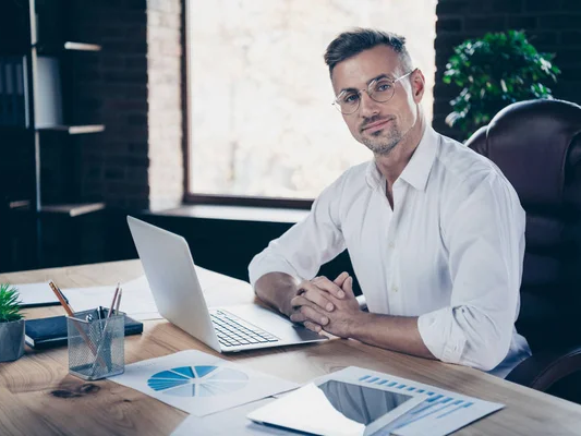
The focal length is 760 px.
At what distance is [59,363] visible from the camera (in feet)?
4.98

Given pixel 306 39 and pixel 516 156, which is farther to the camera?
pixel 306 39

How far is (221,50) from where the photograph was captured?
4.18 meters

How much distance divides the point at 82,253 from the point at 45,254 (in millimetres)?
241

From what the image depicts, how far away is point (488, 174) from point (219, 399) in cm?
88

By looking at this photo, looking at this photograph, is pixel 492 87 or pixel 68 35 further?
pixel 68 35

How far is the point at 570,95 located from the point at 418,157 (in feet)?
5.59

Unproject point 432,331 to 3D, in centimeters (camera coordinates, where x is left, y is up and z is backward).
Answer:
(-29, -23, -154)

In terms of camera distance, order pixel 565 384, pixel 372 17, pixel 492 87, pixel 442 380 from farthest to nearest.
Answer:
pixel 372 17 → pixel 492 87 → pixel 565 384 → pixel 442 380

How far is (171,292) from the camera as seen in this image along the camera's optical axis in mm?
1686

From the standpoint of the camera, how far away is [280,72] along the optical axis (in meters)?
4.10

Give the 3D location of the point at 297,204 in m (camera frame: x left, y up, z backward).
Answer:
(-0.04, 0.07, -4.06)

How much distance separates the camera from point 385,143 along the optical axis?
1.95 m

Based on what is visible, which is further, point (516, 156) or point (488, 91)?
point (488, 91)

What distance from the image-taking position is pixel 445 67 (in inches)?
140

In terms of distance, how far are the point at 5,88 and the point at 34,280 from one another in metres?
1.84

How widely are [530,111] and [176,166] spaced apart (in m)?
2.54

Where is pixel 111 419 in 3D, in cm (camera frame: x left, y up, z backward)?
(29, -33, -123)

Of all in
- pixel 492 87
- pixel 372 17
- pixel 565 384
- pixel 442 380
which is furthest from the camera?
pixel 372 17

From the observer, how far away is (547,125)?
78.8 inches

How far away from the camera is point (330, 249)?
227 centimetres

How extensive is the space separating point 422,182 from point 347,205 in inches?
11.6

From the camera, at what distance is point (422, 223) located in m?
1.86
